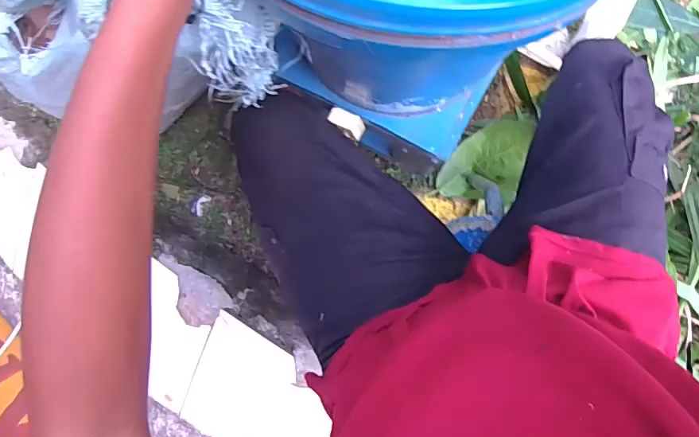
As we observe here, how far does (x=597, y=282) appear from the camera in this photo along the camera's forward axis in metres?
0.42

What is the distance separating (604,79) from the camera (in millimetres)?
512

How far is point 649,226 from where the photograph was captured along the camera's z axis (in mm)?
440

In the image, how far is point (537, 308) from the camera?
1.239 ft

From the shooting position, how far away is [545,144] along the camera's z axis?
1.837ft

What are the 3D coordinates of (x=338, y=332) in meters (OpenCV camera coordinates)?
(-0.014, 0.119, 0.511)

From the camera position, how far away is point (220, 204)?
3.690 ft

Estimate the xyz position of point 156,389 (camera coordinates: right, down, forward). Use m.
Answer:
(-0.461, 0.361, 1.008)

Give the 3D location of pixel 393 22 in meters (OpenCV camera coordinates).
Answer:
(0.019, -0.107, 0.253)

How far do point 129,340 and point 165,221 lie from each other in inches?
34.83

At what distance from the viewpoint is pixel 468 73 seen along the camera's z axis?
53.3 cm

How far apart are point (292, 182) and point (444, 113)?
0.776 ft

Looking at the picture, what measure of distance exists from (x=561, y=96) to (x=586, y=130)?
2.87 inches

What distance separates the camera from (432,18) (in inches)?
9.75

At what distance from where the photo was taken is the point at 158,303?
955 mm
